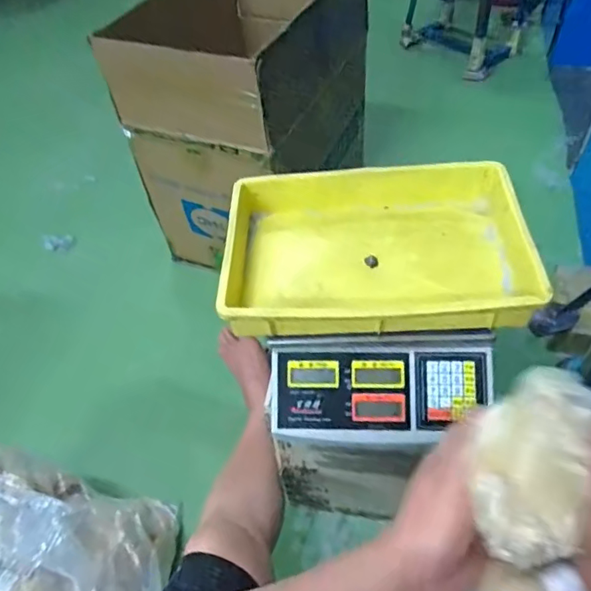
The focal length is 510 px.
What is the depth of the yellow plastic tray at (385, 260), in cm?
64.9
